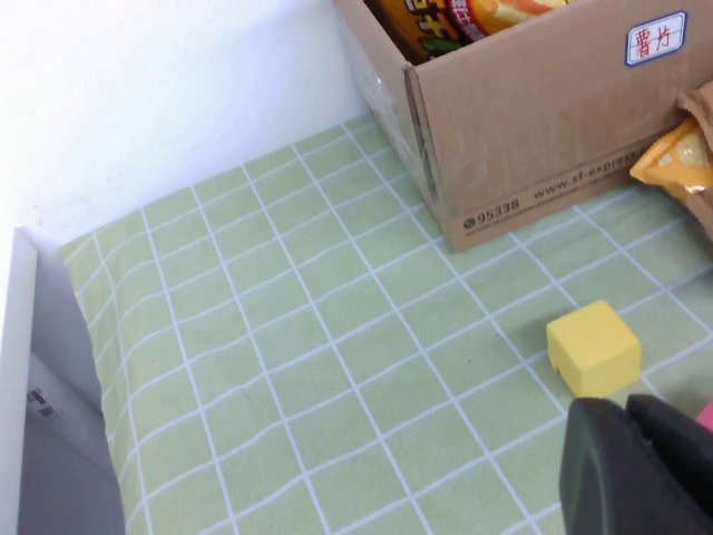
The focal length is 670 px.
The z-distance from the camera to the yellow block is 37 cm.
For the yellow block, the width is 5 cm.
